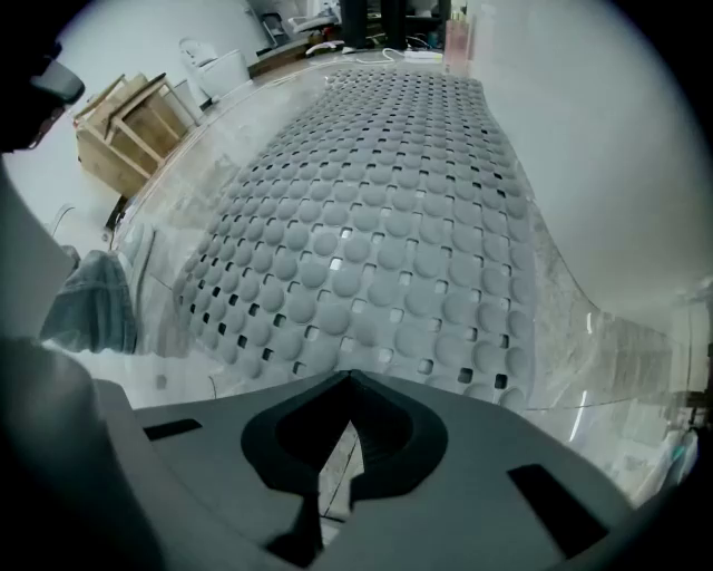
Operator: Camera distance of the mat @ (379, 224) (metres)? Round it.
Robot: 0.14 metres
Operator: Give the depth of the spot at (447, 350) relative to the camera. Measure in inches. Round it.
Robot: 4 inches
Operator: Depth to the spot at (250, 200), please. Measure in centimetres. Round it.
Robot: 18 centimetres
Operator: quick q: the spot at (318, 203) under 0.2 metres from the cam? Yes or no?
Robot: yes
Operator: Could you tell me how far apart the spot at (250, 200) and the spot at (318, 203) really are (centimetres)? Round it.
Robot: 10 centimetres
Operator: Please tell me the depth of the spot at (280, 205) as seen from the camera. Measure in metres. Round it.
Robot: 0.17 metres
